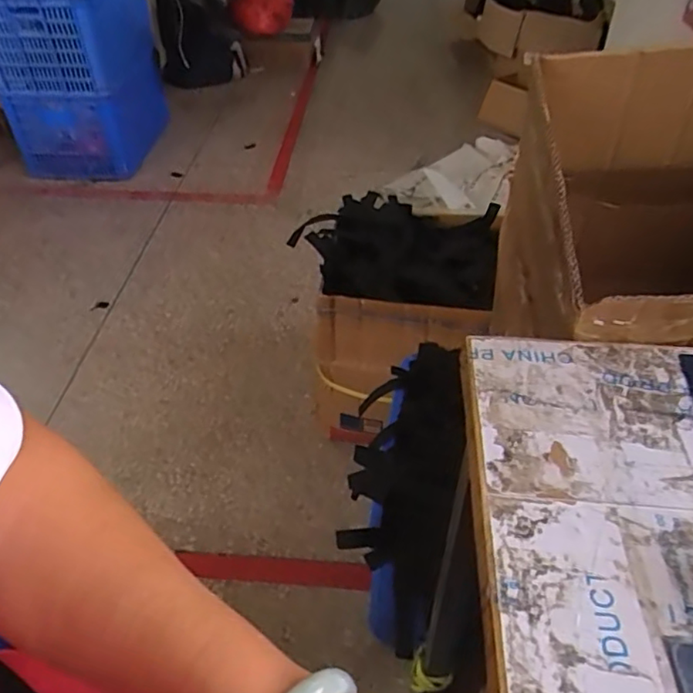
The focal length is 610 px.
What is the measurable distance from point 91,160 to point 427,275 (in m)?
1.574

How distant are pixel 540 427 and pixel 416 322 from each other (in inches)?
26.31

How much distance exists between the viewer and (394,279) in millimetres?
1140

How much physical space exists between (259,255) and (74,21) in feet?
3.000

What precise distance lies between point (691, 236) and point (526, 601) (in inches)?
28.85

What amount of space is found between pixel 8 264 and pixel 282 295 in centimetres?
84.2

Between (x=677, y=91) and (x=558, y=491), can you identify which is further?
(x=677, y=91)

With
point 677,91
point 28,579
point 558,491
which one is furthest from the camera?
point 677,91

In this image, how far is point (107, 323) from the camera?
1654 millimetres

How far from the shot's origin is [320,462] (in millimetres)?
1312

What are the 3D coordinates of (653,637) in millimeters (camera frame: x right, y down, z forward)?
(165, 156, 329)

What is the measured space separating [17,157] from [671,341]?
241.0cm

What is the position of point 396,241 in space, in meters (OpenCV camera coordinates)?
(0.096, -0.203, 1.182)

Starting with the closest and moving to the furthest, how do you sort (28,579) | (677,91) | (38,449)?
(28,579) → (38,449) → (677,91)

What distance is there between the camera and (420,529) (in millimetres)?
832

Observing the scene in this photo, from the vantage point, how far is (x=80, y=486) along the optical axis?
0.305 metres

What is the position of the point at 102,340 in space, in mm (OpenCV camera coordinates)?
(-643, -15, 1613)

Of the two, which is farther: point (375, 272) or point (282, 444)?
point (282, 444)

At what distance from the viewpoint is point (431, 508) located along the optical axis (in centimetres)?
85.8

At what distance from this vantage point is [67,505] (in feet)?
0.954

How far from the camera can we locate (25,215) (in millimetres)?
2035

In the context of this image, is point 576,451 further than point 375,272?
No

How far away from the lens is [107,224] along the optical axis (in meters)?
2.044
